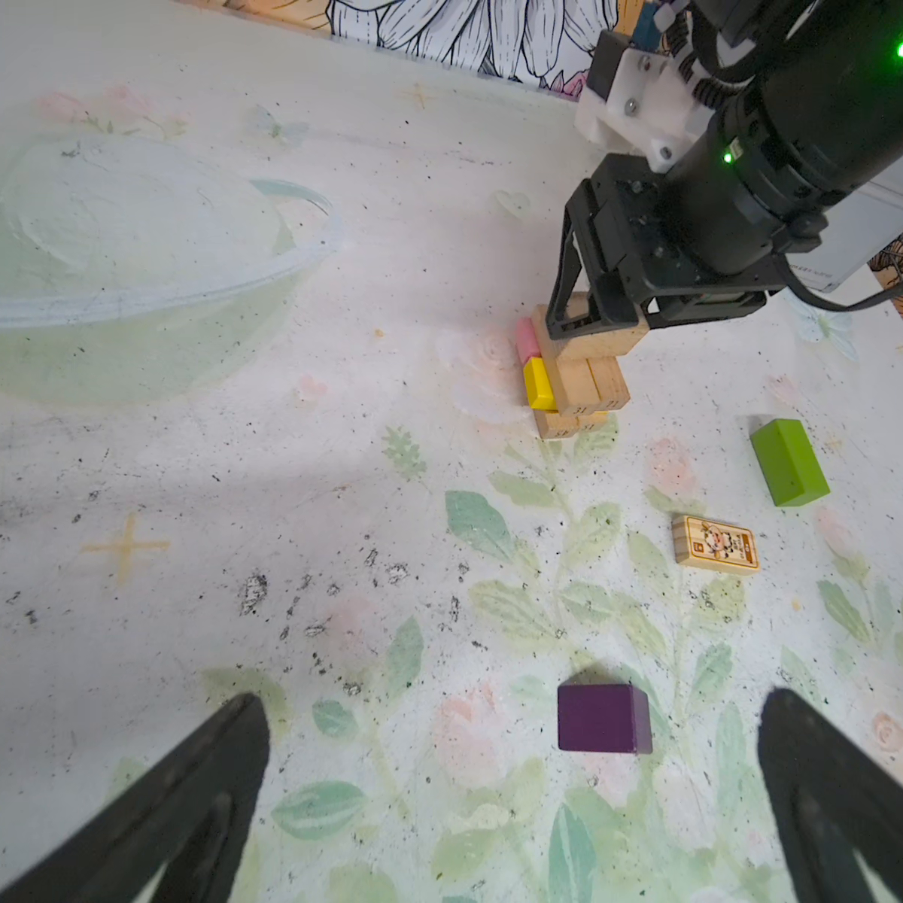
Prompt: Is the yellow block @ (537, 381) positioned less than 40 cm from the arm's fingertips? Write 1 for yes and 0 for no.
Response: 1

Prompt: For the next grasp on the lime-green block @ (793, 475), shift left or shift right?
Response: Right.

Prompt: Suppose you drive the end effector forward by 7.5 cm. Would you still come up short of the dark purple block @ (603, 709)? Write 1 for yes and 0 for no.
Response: 1

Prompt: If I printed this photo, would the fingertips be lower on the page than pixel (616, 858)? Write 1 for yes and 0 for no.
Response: 0.

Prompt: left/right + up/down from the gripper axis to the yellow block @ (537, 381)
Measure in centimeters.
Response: Right by 1.7 cm, down by 3.4 cm.

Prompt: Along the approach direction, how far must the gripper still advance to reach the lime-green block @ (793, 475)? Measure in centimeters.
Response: 27.6 cm.

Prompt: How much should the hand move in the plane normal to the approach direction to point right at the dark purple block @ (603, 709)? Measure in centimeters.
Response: Right by 4.7 cm, down by 15.3 cm.

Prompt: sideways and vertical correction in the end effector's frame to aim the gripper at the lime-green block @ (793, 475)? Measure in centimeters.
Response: Right by 21.9 cm, down by 11.6 cm.

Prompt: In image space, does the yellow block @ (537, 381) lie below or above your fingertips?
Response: Above.

